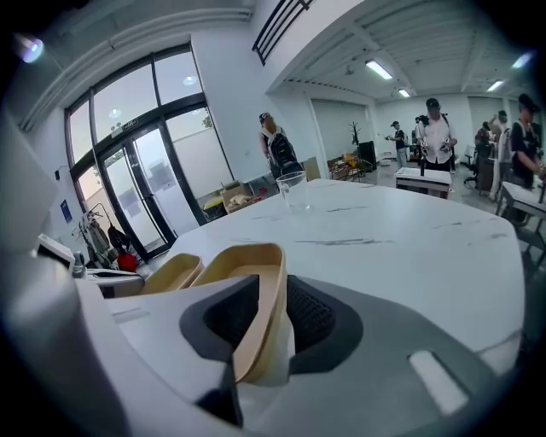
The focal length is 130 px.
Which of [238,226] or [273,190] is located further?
[273,190]

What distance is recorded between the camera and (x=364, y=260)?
147mm

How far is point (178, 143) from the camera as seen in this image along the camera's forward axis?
198.4 centimetres

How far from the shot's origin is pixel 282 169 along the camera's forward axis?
1.65 m

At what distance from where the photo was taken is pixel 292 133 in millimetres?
2554

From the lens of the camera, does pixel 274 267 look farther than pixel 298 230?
No

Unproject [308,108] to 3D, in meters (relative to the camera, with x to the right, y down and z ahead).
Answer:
(0.842, -2.604, 2.546)

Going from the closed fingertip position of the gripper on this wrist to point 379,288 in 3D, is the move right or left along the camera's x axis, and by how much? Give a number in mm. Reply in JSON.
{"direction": "right", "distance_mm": 124}

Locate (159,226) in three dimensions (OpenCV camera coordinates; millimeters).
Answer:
(-2324, 214, 2135)

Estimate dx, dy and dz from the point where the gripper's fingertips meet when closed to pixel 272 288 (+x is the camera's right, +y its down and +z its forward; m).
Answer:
(0.006, 0.044, 0.053)

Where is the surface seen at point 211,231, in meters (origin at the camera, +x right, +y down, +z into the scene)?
(-0.212, 0.053, 0.411)

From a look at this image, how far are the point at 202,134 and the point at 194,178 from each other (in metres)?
0.91

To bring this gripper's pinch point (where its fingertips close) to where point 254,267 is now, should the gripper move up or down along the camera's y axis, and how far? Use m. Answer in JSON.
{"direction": "down", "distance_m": 0.032}

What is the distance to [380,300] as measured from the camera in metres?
0.09

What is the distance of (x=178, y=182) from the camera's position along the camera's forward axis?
212.0 centimetres

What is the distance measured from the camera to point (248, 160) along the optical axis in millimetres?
2379

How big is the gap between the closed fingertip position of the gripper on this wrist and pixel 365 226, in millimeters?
201

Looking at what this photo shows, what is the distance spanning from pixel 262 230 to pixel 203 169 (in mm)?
2601

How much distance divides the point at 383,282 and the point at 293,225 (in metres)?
0.20

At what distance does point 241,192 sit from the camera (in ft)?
7.05

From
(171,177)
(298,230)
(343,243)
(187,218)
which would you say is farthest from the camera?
(187,218)

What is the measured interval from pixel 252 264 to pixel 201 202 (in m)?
2.69

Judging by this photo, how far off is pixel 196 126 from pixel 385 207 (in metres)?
3.07

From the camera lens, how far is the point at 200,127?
2060mm

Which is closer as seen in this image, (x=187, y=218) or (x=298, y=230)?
(x=298, y=230)

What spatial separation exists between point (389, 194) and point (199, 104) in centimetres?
323.9

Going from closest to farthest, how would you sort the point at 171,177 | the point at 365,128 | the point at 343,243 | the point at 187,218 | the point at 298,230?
the point at 343,243
the point at 298,230
the point at 171,177
the point at 187,218
the point at 365,128
